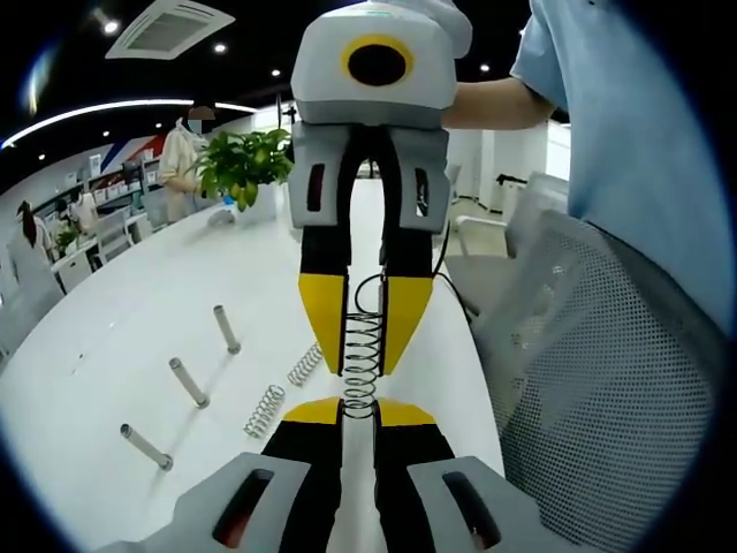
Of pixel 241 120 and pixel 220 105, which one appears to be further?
pixel 241 120

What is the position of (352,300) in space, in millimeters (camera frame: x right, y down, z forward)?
(-13, 18, 326)

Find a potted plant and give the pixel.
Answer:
(242,167)

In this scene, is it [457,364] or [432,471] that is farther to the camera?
[457,364]

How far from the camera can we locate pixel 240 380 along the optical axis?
8.08 inches

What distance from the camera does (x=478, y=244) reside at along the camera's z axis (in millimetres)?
2420

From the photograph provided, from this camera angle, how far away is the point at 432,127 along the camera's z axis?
0.11 m

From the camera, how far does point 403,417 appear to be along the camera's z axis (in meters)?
0.08

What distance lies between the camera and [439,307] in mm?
307

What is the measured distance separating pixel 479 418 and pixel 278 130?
2.588ft

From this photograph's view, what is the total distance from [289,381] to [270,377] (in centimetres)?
2.2

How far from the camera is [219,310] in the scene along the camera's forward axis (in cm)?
21.2

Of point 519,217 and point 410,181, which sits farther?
point 519,217

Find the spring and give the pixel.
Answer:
(362, 360)

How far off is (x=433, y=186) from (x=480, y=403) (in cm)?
18.1

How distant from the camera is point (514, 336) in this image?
0.717 feet

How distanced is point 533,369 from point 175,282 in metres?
0.59

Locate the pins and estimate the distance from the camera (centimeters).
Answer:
[190, 383], 16.0 centimeters

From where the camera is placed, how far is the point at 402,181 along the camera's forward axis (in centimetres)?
10.8

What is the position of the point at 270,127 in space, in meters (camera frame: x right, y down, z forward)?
(-2.091, -3.606, 4.357)
